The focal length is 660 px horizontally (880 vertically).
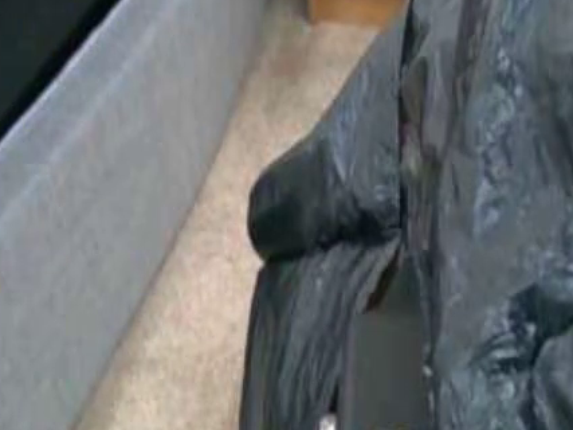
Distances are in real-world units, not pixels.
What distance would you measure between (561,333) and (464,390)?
1.5 centimetres

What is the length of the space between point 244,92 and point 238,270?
267 millimetres

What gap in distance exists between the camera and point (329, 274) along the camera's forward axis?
0.477 ft

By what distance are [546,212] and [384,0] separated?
92.4 cm

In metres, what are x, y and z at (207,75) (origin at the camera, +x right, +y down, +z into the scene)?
(-0.087, -0.118, 0.795)

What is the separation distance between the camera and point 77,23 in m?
0.621

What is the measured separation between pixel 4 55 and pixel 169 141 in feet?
0.663

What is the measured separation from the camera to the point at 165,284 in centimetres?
70.6

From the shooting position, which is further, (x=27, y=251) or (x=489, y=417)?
(x=27, y=251)

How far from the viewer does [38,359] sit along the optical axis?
0.549 m

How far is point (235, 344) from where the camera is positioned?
64.7 cm

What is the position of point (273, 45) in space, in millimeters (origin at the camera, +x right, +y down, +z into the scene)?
(-14, -183, 989)

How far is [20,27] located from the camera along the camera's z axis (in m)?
0.555

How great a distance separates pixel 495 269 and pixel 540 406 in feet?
0.053

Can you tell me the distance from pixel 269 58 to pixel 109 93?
0.388 metres

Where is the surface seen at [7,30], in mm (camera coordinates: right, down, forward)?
(-206, -102, 544)

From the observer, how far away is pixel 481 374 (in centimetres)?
9.0

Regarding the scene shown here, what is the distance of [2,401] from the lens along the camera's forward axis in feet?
1.692

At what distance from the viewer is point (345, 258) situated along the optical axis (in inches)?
5.62
